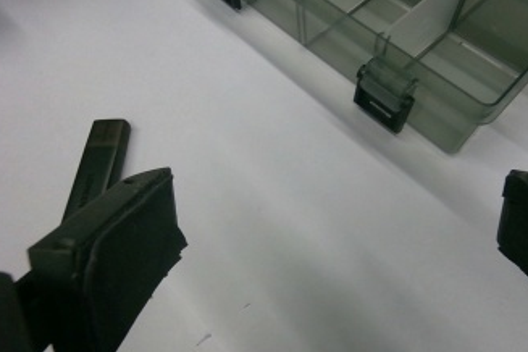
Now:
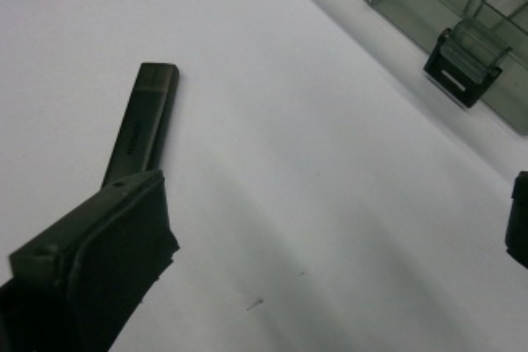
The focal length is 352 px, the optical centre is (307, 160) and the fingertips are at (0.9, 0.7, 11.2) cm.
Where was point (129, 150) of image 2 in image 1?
[82, 204]
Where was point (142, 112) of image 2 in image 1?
[94, 166]
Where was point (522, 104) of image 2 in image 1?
[446, 124]
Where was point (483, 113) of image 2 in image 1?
[412, 137]
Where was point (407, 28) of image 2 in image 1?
[338, 64]
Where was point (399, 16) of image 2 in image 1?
[332, 54]
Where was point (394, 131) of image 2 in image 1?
[331, 161]
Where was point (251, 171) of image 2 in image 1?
[198, 212]
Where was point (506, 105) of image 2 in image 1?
[431, 127]
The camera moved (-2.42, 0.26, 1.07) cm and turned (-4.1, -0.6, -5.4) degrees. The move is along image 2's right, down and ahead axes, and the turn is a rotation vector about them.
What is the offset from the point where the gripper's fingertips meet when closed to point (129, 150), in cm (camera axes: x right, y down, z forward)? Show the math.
In image 1: (82, 204)
Lens distortion: small
With the camera's turn undone = (82, 204) rotated by (4.1, 0.6, 5.4) degrees = (86, 158)
Disparity in x = 86 - 129 = -43 px
Pixels from centre = 86 - 307 = -221 px
Depth = (focal length × move right - pixels from centre × move ahead) / disparity = (352 × (-2.42) - (-221) × 1.07) / (-43) = (-851.84 - (-236.47)) / (-43) = -615.37 / (-43) = 14.3 cm
Right of the camera = (x - centre x) × depth / focal length = (129 - 307) × 14.3 / 352 = -7.2 cm
Down from the camera = (y - centre y) × depth / focal length = (150 - 160) × 14.3 / 352 = -0.4 cm
Offset = (right, down, depth) - fingertips = (-7.2, -0.4, 14.3) - (0.9, 0.7, 11.2) = (-8.1, -1.1, 3.1) cm
Between the fingers? no
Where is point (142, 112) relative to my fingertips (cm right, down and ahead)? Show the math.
In image 1: (94, 166)
Lens distortion: small
With the camera's turn undone = (94, 166) rotated by (4.1, 0.6, 5.4) degrees = (100, 121)
Disparity in x = 100 - 142 = -42 px
Pixels from centre = 100 - 307 = -207 px
Depth = (focal length × move right - pixels from centre × move ahead) / disparity = (352 × (-2.42) - (-207) × 1.07) / (-42) = (-851.84 - (-221.49)) / (-42) = -630.35 / (-42) = 15.0 cm
Right of the camera = (x - centre x) × depth / focal length = (142 - 307) × 15.0 / 352 = -7.0 cm
Down from the camera = (y - centre y) × depth / focal length = (112 - 160) × 15.0 / 352 = -2.0 cm
Offset = (right, down, depth) - fingertips = (-7.0, -2.0, 15.0) - (0.9, 0.7, 11.2) = (-7.9, -2.7, 3.8) cm
Between the fingers? no
